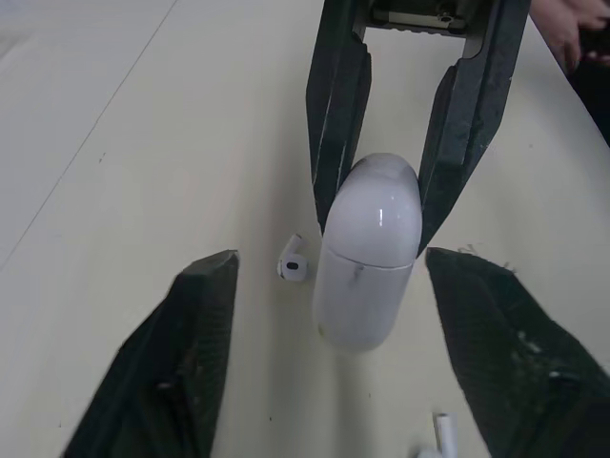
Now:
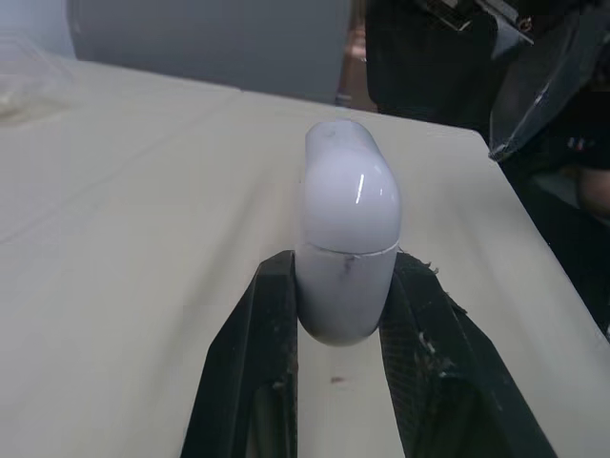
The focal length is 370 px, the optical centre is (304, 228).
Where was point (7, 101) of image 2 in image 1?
out of view
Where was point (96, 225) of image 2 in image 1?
[121, 189]
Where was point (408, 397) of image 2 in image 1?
on the gripper
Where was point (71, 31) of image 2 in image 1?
out of view
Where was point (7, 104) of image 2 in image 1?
out of view
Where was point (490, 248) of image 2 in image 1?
[525, 115]
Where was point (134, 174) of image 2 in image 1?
[136, 119]
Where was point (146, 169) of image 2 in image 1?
[145, 110]
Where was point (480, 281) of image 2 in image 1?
[518, 158]
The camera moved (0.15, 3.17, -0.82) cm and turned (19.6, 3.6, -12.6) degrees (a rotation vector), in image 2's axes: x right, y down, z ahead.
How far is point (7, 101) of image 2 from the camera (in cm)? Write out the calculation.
Match in image 1: out of view, so can't triangulate
Estimated depth ≈ 41.0 cm
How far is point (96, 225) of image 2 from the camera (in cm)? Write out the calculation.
Match in image 1: (121, 189)
Lens distortion: small
With the camera's turn undone = (121, 189) rotated by (-19.6, -3.6, 12.6) degrees = (90, 273)
Shift in y = 273 - 225 = 48 px
Pixels from centre = 273 - 228 = 45 px
Depth = (focal length × move down - pixels from centre × move ahead) / shift = (370 × 3.17 - 45 × (-0.82)) / 48 = (1172.9 - (-36.9)) / 48 = 1209.8 / 48 = 25.2 cm
